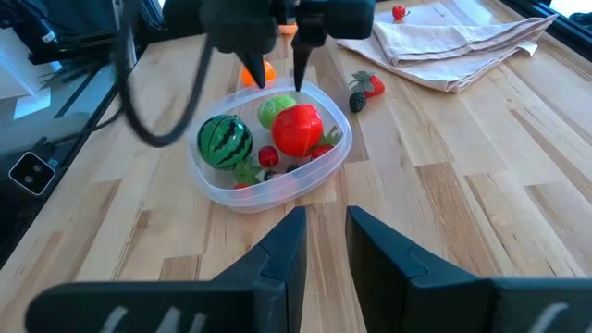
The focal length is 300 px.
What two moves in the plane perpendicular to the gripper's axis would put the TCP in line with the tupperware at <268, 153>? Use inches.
The sideways and vertical offset from the gripper's axis to the tupperware at <268, 153> is 1.9 inches to the left and 1.7 inches down.
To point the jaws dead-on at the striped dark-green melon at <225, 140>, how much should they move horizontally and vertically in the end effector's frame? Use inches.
The alignment correction needed for the striped dark-green melon at <225, 140> in the tool frame is 3.5 inches to the left and 1.0 inches down.
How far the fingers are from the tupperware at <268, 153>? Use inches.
I estimate 8.8 inches.
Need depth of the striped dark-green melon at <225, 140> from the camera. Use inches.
12.0 inches, roughly.
